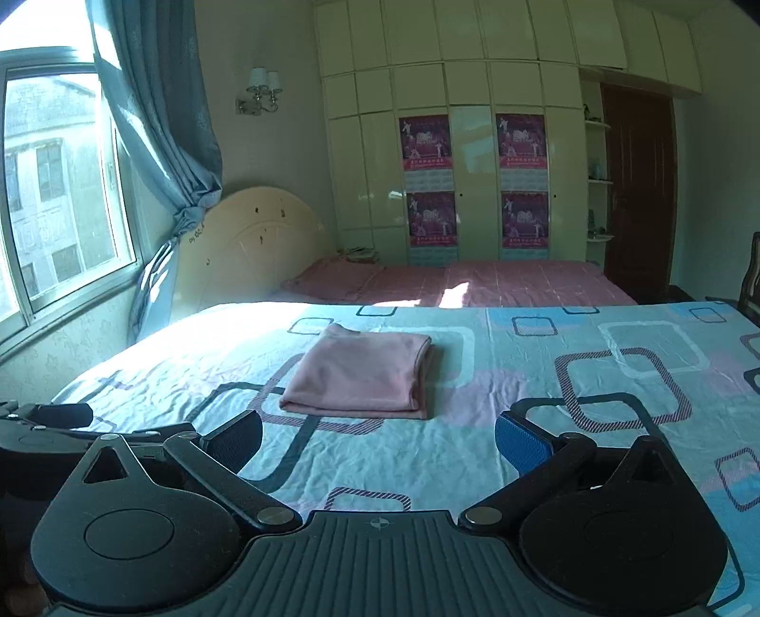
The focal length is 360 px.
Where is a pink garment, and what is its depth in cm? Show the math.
Position in the image: (361, 375)
Edge pixels: (297, 367), (424, 377)
Size in the image = √((424 − 297)² + (377 − 367)²) = 127 px
Physical size ≈ 22.7 cm
Distance from the camera = focal length × physical size / size in the image = 360 × 22.7 / 127 = 64.3 cm
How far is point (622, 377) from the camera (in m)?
0.555
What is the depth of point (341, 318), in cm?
95.4
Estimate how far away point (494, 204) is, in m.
2.554
